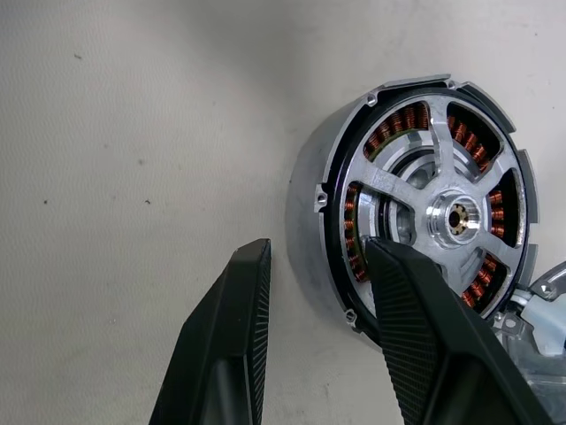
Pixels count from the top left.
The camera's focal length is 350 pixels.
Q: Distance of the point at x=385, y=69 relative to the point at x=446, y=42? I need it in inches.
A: ~1.4 inches.
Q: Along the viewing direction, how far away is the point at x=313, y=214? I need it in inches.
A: ~3.9 inches.
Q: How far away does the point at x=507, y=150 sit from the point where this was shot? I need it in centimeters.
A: ~11.3 centimeters.
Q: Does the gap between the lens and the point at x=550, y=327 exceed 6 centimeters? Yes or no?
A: Yes.
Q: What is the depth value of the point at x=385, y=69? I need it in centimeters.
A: ~13.1 centimeters.
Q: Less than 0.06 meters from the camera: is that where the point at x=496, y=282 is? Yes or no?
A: No.
